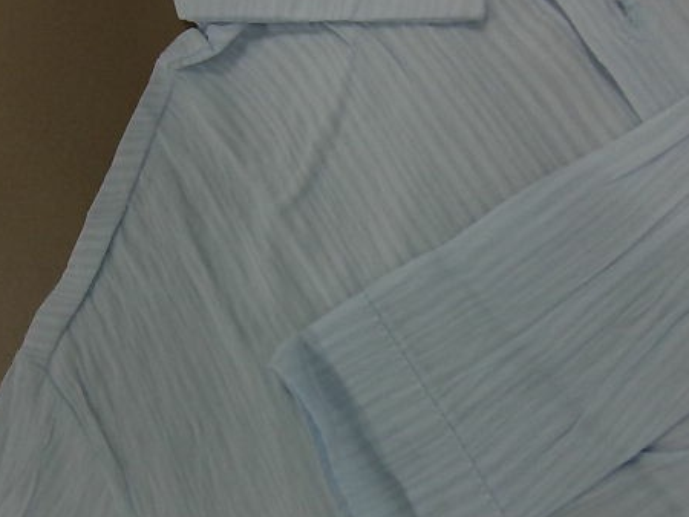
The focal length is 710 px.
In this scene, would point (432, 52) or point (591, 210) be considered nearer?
point (591, 210)

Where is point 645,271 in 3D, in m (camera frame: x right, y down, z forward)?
(0.089, 0.004, 0.213)

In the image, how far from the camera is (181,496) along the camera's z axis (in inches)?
10.41

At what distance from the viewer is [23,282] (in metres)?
0.30

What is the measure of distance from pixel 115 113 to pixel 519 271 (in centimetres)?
17.9

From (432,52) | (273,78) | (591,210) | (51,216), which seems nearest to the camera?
(591,210)

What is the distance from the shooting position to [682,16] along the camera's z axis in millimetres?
217

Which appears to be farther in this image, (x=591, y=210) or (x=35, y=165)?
(x=35, y=165)

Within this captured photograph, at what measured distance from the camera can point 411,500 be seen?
0.756 feet

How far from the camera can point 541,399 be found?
219 millimetres

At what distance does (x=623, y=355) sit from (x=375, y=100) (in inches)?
4.64

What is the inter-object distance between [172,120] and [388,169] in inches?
3.71

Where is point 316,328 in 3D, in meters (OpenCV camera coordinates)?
(-0.010, 0.025, 0.250)

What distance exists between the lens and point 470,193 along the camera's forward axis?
236mm

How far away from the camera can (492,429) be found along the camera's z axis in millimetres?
224

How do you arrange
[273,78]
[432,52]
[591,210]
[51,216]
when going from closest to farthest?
[591,210] → [432,52] → [273,78] → [51,216]

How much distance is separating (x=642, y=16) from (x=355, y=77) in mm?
94

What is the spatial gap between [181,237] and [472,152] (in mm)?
116

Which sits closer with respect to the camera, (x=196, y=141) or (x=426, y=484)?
(x=426, y=484)

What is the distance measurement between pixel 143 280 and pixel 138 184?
0.130ft

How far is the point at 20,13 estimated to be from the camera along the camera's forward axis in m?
0.32

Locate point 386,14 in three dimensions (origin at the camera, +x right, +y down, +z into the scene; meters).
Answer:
(0.015, -0.086, 0.251)

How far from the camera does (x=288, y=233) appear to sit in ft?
0.85
